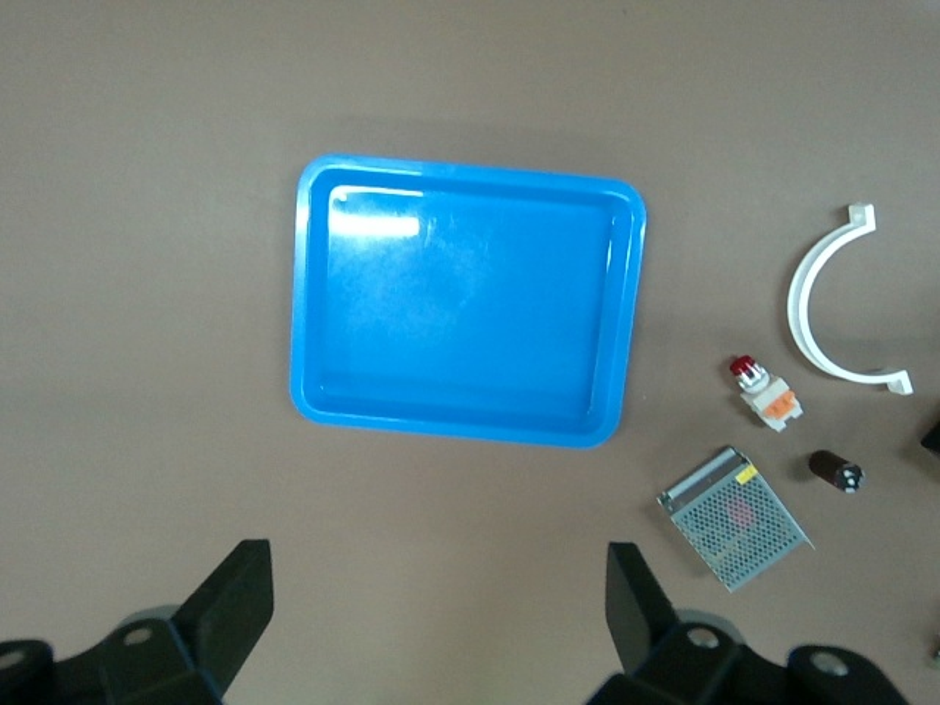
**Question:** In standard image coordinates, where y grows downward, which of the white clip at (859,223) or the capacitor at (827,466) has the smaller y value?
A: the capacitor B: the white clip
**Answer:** B

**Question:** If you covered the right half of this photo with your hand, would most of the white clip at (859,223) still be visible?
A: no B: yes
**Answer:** A

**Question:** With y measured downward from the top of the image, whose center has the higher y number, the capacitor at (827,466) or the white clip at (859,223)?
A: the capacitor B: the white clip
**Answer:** A

